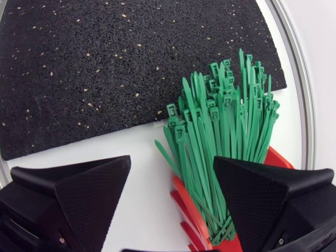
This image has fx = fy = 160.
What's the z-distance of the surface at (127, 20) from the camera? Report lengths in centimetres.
Around 19.2 centimetres

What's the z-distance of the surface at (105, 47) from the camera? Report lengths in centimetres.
Around 18.8 centimetres

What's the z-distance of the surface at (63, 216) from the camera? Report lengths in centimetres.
Around 4.1 centimetres

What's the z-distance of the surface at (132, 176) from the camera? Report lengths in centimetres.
Around 22.0 centimetres

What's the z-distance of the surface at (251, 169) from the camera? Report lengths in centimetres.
Around 6.4 centimetres

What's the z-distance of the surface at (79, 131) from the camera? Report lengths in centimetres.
Around 18.6 centimetres

